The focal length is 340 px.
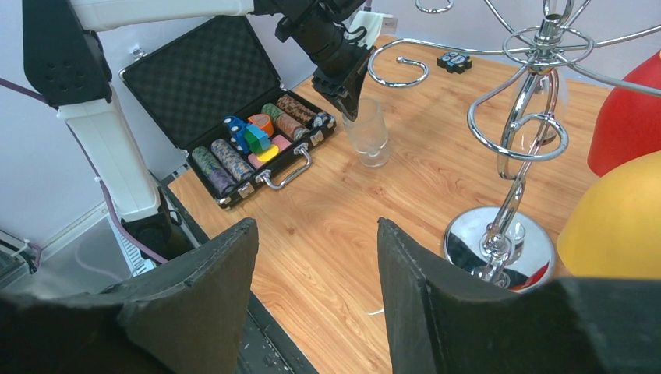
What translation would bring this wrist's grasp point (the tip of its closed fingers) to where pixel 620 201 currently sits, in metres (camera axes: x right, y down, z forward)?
(0.205, -0.007, 0.075)

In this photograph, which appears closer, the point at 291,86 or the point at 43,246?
the point at 43,246

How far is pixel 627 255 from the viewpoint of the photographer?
8.95 inches

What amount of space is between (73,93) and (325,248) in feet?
1.29

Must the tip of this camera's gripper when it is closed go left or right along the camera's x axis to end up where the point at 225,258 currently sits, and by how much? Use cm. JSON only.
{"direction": "left", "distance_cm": 2.5}

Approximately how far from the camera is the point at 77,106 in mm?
372

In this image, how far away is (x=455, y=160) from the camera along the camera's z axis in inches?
23.67

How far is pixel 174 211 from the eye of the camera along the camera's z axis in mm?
704

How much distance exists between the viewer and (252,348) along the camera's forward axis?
0.48 m

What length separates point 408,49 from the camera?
34.24 inches

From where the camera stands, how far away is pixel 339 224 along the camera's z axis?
58.0cm

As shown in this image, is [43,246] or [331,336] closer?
[331,336]

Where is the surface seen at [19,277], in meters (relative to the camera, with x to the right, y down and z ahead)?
(-0.656, 0.198, 0.707)

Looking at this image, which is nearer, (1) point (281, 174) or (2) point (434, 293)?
(2) point (434, 293)

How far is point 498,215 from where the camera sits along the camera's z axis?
1.167 ft

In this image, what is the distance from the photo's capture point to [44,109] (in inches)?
25.17

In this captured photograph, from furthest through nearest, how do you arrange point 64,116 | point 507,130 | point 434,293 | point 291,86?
point 291,86, point 64,116, point 507,130, point 434,293

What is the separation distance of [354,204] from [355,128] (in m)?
0.13

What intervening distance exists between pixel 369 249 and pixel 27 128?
68.6 centimetres

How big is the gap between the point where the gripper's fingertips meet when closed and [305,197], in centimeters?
49.1

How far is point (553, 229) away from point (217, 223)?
0.57 m

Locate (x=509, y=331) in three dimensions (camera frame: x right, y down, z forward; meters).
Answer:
(0.023, 0.019, 0.042)

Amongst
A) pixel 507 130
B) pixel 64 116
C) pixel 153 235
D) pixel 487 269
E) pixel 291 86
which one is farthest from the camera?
pixel 291 86

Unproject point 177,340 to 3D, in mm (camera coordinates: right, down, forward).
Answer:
(-32, 34, 72)

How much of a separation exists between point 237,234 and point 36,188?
0.81 metres

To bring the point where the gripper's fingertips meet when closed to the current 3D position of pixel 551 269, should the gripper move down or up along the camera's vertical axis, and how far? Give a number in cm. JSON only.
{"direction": "down", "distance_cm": 9.1}

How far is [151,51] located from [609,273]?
0.82 metres
